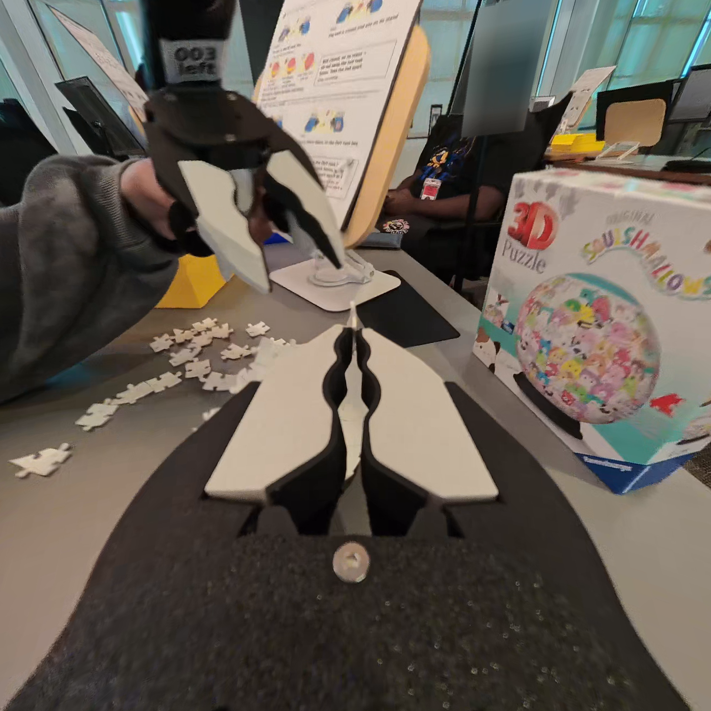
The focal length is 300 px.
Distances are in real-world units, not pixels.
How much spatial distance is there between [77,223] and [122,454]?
20.2 centimetres

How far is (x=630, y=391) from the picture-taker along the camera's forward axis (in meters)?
0.201

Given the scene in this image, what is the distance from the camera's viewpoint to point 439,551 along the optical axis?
0.051 metres

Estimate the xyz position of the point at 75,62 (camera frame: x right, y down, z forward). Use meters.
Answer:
(-3.314, -3.471, 3.529)

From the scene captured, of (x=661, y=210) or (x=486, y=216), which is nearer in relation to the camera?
(x=661, y=210)

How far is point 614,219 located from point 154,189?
321 millimetres

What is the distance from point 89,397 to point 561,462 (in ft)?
1.556

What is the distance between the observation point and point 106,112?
1.382 meters

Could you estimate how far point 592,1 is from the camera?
410.5 centimetres

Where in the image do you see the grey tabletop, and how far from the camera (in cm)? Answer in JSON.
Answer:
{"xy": [453, 361], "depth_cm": 35.9}

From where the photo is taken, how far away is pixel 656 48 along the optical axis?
15.570ft

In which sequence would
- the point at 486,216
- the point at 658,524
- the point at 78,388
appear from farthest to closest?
the point at 486,216 > the point at 78,388 > the point at 658,524

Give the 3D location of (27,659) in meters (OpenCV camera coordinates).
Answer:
(-0.179, 0.166, 0.163)

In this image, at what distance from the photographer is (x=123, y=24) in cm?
351.6

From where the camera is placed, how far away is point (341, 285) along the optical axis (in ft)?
1.750

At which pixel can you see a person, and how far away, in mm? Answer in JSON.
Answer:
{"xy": [453, 181], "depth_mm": 1157}

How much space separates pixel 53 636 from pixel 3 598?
0.161ft

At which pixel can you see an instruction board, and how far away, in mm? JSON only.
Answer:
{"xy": [346, 96], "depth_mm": 360}

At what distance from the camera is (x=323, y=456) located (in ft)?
0.232

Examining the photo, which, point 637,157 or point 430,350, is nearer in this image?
point 430,350
